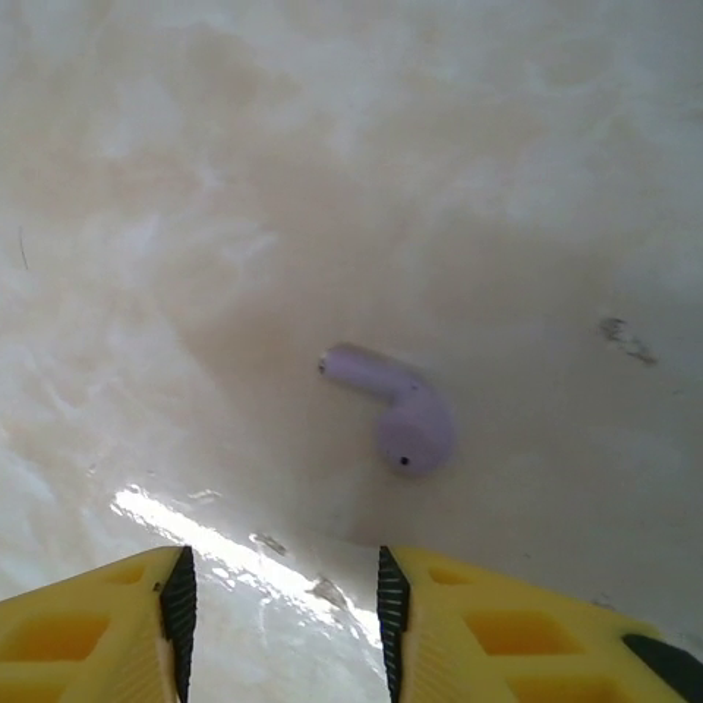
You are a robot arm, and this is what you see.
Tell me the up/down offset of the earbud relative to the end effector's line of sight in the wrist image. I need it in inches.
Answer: 0.2 inches up
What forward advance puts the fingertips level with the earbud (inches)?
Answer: 1.4 inches
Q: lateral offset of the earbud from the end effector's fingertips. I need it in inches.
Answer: 1.1 inches right
